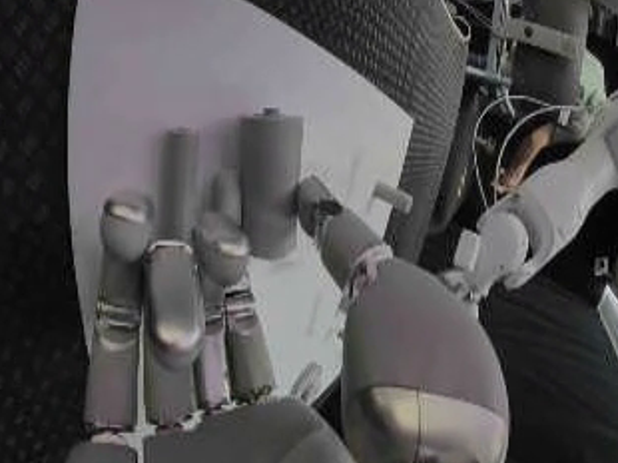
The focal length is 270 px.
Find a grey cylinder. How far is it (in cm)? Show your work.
Position in the image: (270, 180)
Edge pixels: (240, 183), (298, 183)
Apparent size = 298 − 240 = 58 px
Physical size ≈ 3.1 cm
Distance = focal length × physical size / apparent size = 270 × 3.1 / 58 = 14.4 cm
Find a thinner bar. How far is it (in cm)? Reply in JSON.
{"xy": [182, 166], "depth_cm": 11.1}
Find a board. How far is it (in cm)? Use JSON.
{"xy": [136, 46], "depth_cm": 9.1}
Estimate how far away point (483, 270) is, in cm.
36.7
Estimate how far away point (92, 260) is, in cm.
10.6
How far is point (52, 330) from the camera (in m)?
0.102
